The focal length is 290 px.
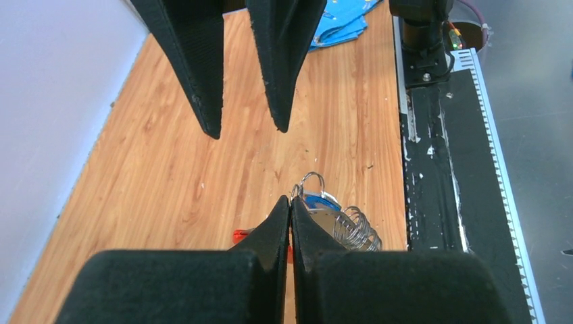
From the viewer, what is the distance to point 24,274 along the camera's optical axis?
58.3 cm

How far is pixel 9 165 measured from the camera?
22.77 inches

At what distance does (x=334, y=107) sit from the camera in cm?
53.7

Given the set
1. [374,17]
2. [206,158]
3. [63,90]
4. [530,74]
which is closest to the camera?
[530,74]

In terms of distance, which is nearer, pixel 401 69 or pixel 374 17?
pixel 401 69

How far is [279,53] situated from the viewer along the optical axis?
0.12 meters

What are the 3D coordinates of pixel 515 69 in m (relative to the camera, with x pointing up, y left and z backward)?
(0.151, -0.355, -0.458)

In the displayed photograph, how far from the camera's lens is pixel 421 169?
0.43 meters

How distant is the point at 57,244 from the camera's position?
595 mm

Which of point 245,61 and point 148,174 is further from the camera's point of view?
point 245,61

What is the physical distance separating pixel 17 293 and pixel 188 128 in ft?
1.51

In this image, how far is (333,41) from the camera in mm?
607

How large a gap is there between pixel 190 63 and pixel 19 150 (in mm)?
696

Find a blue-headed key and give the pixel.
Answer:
[316, 200]

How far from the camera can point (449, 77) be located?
485 mm

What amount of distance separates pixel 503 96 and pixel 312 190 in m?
0.33

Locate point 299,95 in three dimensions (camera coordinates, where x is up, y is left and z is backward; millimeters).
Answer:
(138, -15, -578)

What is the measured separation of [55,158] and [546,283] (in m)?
0.90
